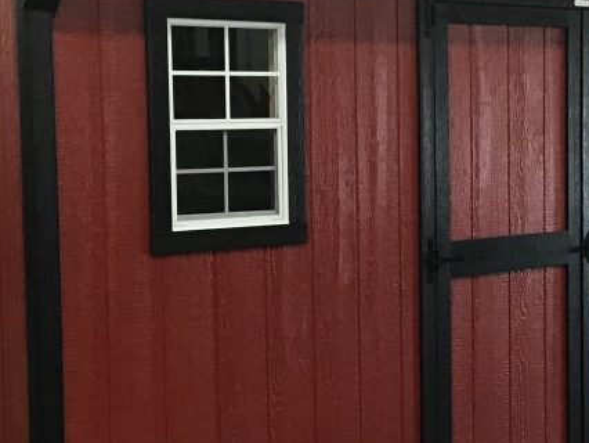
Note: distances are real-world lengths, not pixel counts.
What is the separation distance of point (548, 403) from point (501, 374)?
1.08 ft

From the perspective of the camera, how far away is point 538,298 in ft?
17.9

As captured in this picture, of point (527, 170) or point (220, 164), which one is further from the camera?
point (527, 170)

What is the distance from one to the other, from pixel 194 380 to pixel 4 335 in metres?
0.68

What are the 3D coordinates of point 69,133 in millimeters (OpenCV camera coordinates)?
(-750, -294, 4140)

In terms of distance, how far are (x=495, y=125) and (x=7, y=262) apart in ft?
7.13

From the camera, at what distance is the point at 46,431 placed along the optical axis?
13.6 feet

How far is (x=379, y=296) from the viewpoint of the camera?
4.95 m

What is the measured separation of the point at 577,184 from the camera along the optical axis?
18.1 ft

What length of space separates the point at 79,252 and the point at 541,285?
224 cm

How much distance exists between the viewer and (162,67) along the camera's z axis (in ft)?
14.1

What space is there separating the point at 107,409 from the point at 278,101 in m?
1.28

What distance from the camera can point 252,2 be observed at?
14.6ft

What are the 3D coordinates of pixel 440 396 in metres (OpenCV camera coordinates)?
(0.61, 0.73, 5.11)

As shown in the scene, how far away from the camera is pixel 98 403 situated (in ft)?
14.0

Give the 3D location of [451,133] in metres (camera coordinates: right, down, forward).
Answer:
(0.66, -0.37, 5.12)

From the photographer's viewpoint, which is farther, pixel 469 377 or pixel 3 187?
pixel 469 377

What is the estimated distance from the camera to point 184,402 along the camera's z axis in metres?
4.45

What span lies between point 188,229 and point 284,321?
56 centimetres

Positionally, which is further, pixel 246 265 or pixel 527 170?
pixel 527 170

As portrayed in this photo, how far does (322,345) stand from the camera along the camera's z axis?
4.80 metres
